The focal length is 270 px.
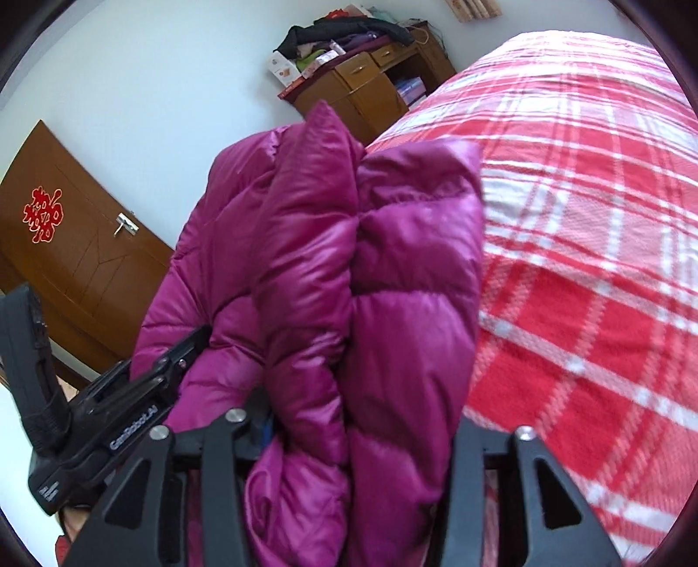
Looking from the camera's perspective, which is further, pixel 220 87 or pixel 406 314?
pixel 220 87

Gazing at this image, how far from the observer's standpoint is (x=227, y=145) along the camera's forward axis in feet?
4.475

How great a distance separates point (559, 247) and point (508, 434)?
0.088 m

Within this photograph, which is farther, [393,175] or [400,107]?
[400,107]

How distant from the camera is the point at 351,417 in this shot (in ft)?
0.273

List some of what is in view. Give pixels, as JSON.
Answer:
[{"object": "jacket", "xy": [349, 261]}, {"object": "plaid bed", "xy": [589, 261]}]

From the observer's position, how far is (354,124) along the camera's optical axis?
130.8 cm

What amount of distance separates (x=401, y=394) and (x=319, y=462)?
37 mm

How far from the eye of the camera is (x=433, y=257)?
0.087 metres

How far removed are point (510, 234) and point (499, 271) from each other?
0.024 m

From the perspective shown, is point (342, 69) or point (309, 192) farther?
point (342, 69)

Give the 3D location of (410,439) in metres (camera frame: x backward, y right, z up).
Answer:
(-0.068, 0.020, -0.040)

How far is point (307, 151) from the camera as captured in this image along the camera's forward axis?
0.095m

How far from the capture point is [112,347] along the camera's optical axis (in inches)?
47.49

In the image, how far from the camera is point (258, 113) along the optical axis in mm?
1363

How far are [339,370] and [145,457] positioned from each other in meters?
0.074

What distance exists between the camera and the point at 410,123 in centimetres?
27.3

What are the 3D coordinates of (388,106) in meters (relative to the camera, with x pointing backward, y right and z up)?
(-1.228, 0.272, 1.097)
